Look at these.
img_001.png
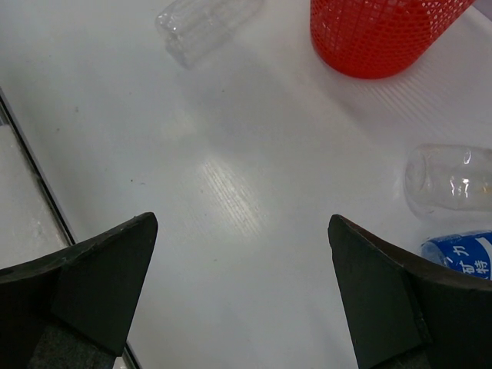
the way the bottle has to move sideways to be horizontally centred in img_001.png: left.
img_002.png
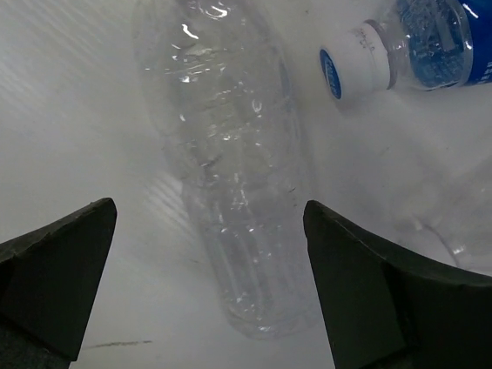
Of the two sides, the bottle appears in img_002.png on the right.
